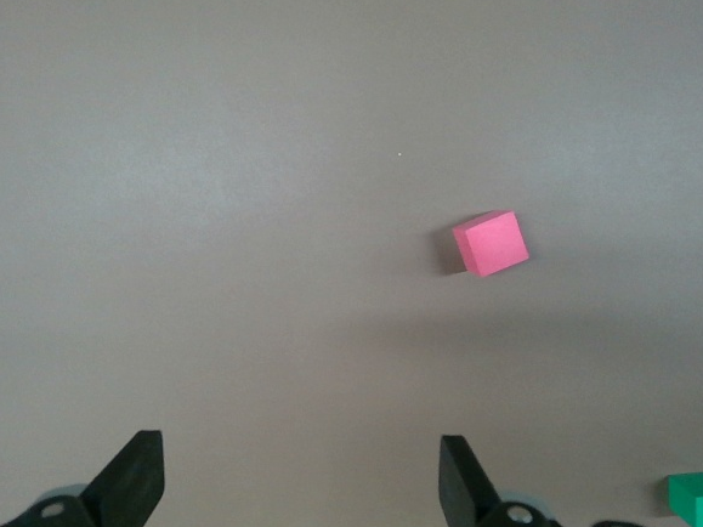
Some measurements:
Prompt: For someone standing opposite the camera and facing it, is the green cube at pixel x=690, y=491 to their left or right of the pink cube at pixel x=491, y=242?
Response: left

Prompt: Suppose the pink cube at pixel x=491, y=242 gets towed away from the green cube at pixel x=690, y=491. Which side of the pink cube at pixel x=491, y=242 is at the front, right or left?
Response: left

